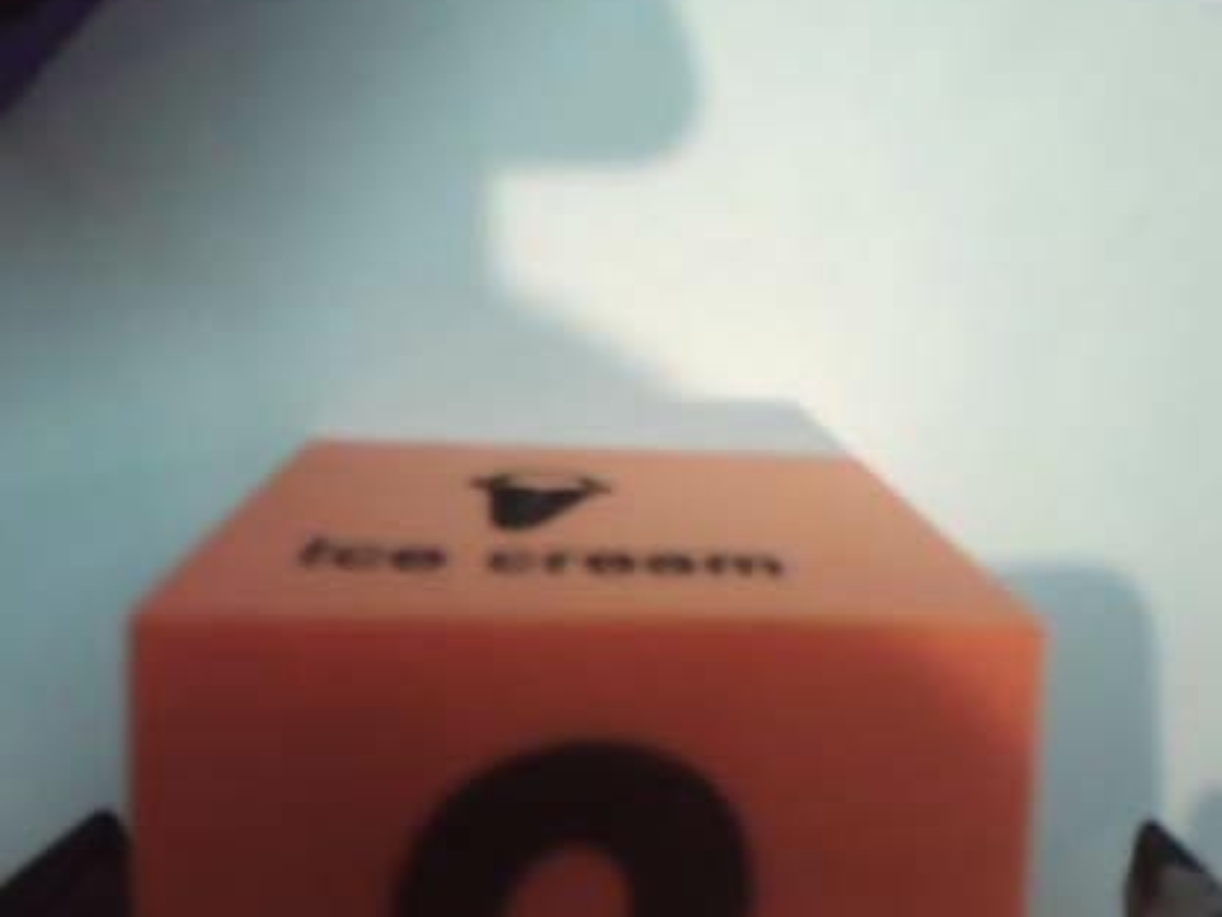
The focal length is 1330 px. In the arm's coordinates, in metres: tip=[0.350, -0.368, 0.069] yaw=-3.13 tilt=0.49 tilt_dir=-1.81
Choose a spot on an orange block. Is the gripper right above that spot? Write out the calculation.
Orange block: at (530, 742)
Where the gripper would land: (623, 870)
Error right in the image ≈ -0.006 m
Error up in the image ≈ 0.017 m
Image right, in the arm's axes = (cos(yaw), sin(yaw)) = (cos(-3.13), sin(-3.13)) = (-1.000, -0.012)
Image up, in the arm's axes = (-sin(yaw), cos(yaw)) = (0.012, -1.000)
Move = error right · image right + error up · image up = -0.006 · (-1.000, -0.012) + 0.017 · (0.012, -1.000) = (0.006, -0.017) m
Target = tip + move = (0.350, -0.368) + (0.006, -0.017) = (0.356, -0.385) m
Distance to move = √(0.006² + (-0.017)²) = 0.018 m
Lined up (within 0.02 m)? 0.018 < 0.02, so yes
